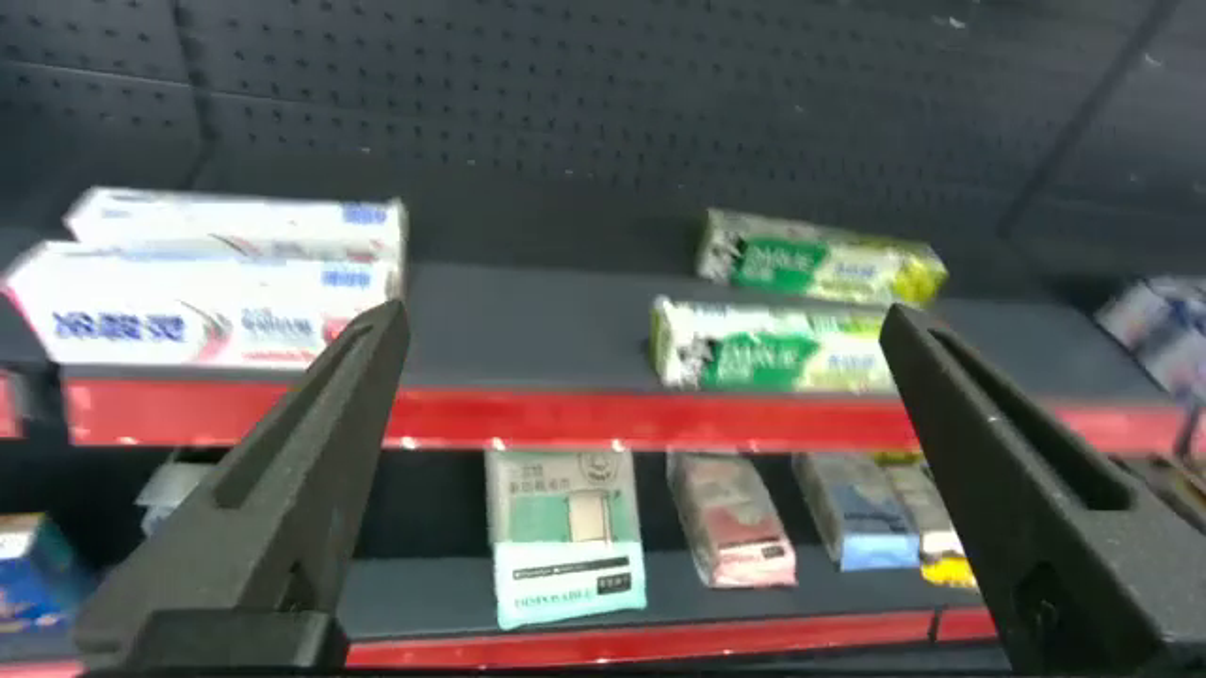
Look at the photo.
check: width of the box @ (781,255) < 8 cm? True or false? True
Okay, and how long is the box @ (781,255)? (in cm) Taking its longest dimension, the box @ (781,255) measures about 22.2 cm.
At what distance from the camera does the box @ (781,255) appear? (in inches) The distance from the camera to the box @ (781,255) is 21.4 in.
